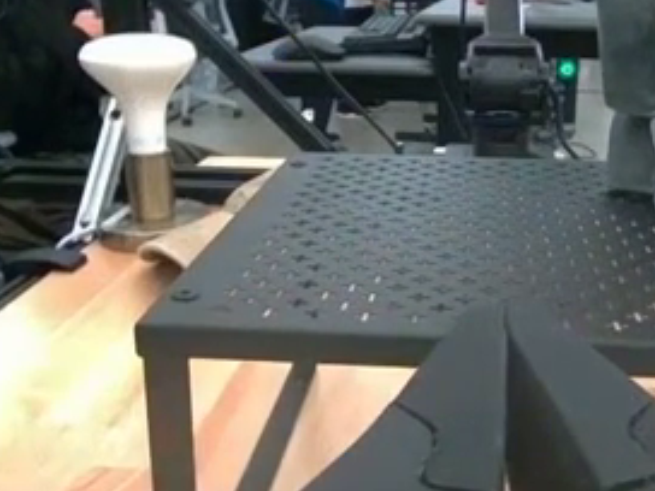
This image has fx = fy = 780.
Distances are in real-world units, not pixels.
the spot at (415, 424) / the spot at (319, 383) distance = 414 mm.
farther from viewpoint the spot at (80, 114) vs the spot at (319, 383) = The spot at (80, 114).
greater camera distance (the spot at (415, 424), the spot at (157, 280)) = The spot at (157, 280).
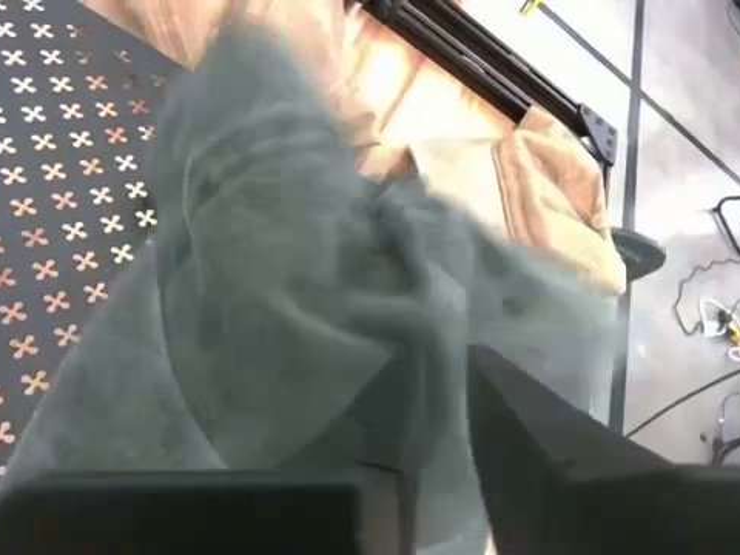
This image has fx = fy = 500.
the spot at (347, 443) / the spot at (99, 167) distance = 300 mm.
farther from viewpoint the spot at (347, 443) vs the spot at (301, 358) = The spot at (301, 358).
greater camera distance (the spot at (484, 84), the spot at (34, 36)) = The spot at (484, 84).
